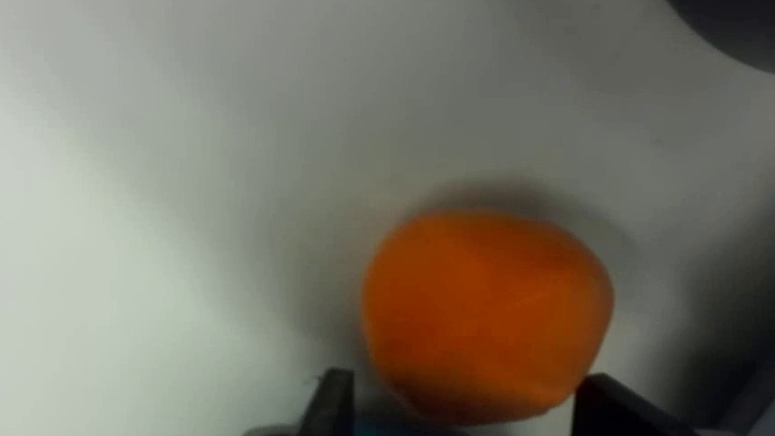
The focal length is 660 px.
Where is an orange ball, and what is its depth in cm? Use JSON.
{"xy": [487, 295], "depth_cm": 14.8}
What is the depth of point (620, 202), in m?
0.181
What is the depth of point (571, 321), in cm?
14.9
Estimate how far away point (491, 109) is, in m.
0.170
